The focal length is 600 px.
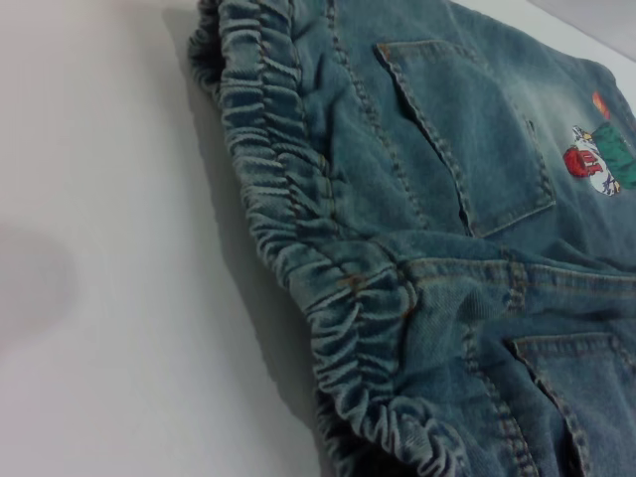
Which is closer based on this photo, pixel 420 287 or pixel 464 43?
pixel 420 287

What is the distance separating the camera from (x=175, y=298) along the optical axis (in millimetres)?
203

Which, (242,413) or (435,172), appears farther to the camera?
(435,172)

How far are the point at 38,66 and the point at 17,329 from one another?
0.094m

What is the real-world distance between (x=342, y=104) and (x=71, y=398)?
17.7cm

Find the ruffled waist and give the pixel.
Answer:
(297,199)

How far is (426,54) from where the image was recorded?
35.1cm

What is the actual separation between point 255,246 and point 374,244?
4.6cm

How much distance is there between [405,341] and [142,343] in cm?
9.3

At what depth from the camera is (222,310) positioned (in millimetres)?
213

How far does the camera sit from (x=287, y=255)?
209 millimetres

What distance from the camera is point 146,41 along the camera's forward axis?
0.245m

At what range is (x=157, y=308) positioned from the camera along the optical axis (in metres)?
0.198

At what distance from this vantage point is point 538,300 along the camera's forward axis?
11.16 inches

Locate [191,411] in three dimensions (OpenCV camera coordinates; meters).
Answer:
(-0.037, 0.054, 0.190)

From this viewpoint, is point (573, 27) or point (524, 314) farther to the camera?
point (573, 27)

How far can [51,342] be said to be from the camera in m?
0.173

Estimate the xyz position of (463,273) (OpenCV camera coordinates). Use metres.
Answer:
(0.061, 0.014, 0.243)
